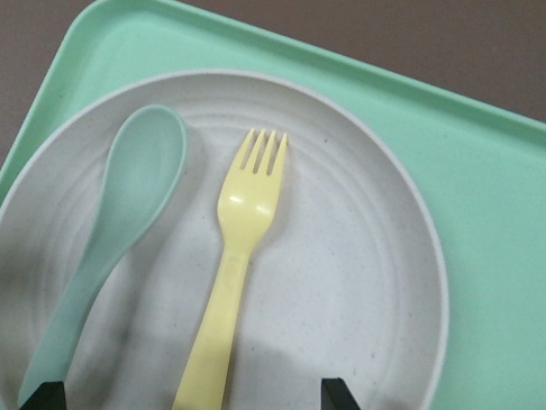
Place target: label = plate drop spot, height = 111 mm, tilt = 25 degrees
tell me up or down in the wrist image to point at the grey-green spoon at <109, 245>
up
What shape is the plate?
The plate is round.
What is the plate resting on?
A light green tray
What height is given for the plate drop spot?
The height given for the plate drop spot is 111 mm.
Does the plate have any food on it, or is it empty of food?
Empty of food
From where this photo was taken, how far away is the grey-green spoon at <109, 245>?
0.187 m
